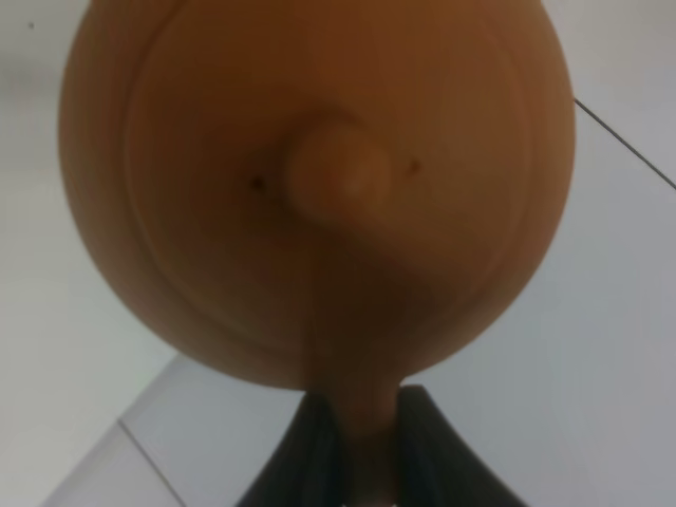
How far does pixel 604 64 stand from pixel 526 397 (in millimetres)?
218

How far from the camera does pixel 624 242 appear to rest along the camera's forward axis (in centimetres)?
41.0

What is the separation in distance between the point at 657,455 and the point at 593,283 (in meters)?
0.129

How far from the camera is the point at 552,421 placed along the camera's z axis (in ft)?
1.415

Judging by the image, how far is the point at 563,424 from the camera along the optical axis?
43.1cm

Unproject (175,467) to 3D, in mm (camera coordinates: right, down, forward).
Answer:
(-118, 154, 472)

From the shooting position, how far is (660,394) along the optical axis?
42.7 cm

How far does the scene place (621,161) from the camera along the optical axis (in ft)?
1.319

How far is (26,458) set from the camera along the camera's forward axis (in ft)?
1.164

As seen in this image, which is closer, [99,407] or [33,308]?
[33,308]

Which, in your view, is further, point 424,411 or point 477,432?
point 477,432

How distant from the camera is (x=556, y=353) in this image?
0.424 m

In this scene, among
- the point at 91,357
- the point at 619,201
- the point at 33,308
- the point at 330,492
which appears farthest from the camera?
the point at 619,201

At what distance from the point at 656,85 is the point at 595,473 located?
0.842 feet

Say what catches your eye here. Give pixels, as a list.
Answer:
- brown teapot (317, 189)

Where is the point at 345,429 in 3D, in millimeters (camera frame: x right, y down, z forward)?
(2, 28, 106)

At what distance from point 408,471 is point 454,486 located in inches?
0.60

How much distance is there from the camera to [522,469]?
43.8cm
